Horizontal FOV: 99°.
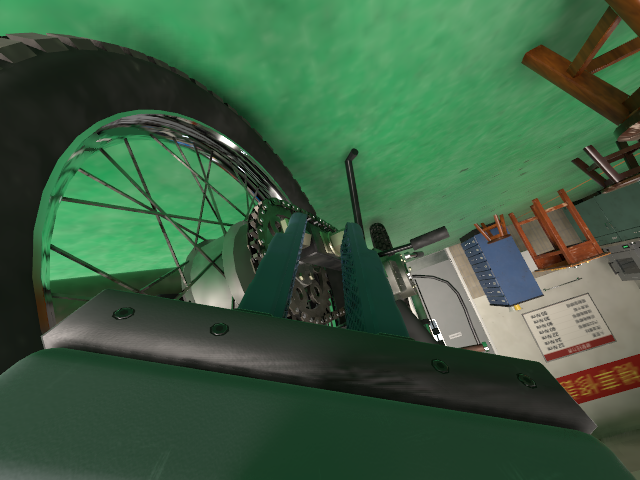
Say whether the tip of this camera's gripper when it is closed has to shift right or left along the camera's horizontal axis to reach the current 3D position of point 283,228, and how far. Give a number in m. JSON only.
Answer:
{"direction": "left", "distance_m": 0.037}

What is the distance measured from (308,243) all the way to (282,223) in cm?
3.4

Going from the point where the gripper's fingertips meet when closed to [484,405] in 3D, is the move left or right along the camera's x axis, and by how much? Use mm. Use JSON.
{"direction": "right", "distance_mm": 35}

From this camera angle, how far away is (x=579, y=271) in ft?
15.682

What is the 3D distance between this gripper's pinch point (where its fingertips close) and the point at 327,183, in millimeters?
691

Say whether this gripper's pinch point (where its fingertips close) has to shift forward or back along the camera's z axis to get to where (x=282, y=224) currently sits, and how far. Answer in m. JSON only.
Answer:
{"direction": "forward", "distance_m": 0.043}

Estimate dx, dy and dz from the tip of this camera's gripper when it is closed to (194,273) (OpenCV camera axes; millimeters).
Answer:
(-147, 44, 105)

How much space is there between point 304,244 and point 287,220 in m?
0.028

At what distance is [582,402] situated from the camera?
14.492 feet

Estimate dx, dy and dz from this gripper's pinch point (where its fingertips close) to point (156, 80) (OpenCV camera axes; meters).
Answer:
(-0.179, -0.166, 0.085)

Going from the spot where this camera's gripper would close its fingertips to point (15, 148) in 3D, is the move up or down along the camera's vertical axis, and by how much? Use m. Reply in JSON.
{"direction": "up", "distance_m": 0.047}

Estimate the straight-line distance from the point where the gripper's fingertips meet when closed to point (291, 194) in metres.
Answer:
0.348

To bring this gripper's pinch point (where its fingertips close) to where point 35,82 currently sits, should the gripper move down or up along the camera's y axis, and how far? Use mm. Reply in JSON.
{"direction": "up", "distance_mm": 96}

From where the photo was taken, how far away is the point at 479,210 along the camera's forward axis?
7.829ft

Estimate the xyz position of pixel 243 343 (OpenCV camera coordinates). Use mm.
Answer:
(-19, 25, 67)

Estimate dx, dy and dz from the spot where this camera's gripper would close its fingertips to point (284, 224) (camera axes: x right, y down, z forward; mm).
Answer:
(-36, -8, 43)

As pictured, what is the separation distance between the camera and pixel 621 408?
14.150ft

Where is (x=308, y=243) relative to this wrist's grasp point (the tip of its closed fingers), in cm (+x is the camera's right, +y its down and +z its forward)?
(-1.4, 0.9, 5.9)

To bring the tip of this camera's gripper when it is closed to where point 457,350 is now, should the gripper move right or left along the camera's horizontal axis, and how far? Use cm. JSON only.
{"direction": "right", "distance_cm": 3.7}
